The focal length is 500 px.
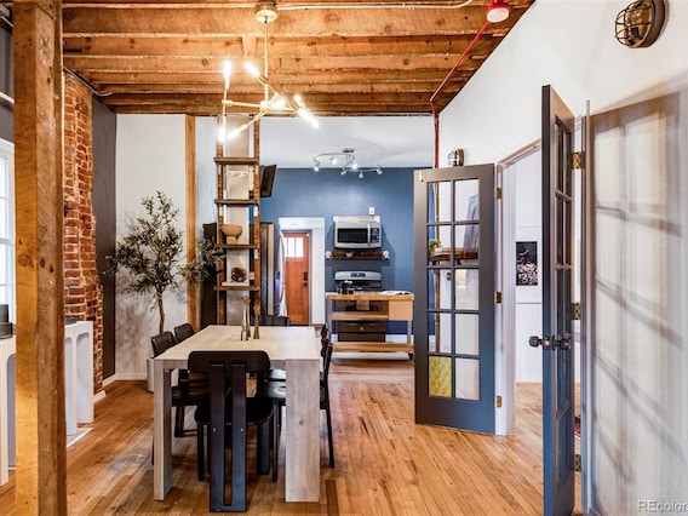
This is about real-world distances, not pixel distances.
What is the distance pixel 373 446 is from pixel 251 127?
4.22 metres

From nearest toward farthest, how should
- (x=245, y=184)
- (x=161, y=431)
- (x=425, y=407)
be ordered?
1. (x=161, y=431)
2. (x=425, y=407)
3. (x=245, y=184)

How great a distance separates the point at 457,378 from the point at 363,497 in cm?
148

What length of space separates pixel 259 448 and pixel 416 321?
169cm

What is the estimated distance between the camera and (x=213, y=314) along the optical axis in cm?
591

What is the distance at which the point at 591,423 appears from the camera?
2.59m

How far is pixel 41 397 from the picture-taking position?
2.03 meters

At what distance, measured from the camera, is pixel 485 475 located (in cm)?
320

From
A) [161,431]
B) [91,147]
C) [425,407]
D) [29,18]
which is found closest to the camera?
[29,18]

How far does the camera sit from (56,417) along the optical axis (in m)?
2.10

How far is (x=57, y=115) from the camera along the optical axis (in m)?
2.13

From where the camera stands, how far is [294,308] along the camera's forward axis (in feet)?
32.9

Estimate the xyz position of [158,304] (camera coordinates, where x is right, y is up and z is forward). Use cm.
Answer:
(-203, -51, 543)

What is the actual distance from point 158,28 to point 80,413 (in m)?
3.11

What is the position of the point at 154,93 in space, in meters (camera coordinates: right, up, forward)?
(-2.01, 1.74, 5.28)

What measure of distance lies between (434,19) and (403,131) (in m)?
3.04

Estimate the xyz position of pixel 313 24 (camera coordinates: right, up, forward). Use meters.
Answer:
(-0.23, 1.69, 3.64)

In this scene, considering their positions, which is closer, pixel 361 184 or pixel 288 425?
pixel 288 425

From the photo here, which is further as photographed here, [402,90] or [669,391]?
[402,90]

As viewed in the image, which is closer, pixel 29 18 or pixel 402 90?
pixel 29 18

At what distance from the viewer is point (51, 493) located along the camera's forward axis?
2.09 meters

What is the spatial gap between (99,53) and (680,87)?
13.2 ft

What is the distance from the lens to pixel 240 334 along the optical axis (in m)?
3.79
